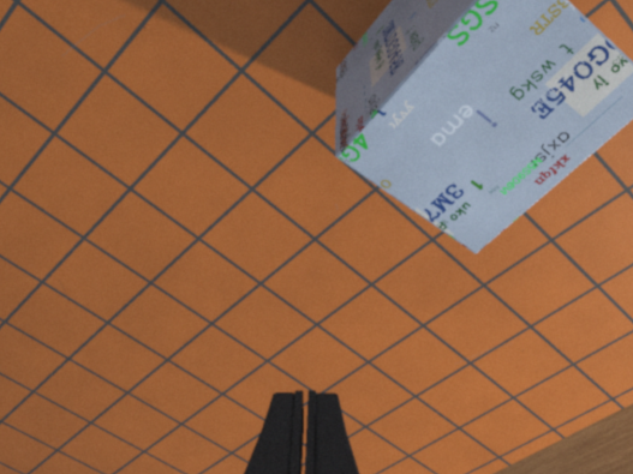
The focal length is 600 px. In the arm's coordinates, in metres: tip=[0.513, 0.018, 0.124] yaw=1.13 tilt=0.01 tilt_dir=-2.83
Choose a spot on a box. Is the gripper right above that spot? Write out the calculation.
Box: at (479, 89)
Going straight down, the gripper lands at: (326, 60)
Gap right in the image ≈ 0.050 m
Gap up in the image ≈ 0.020 m (measured parallel to the ground, though from here the point appears below the landing spot)
Image right, in the arm's axes = (cos(yaw), sin(yaw)) = (cos(1.13), sin(1.13)) = (0.427, 0.904)
Image up, in the arm's axes = (-sin(yaw), cos(yaw)) = (-0.904, 0.427)
Move = gap right × image right + gap up × image up = 0.050 × (0.427, 0.904) + 0.020 × (-0.904, 0.427) = (0.003, 0.054) m
Target = tip + move = (0.513, 0.018) + (0.003, 0.054) = (0.516, 0.072) m
Distance to move = √(0.003² + 0.054²) = 0.054 m
Lined up (within 0.02 m)? 0.054 ≥ 0.02, so no
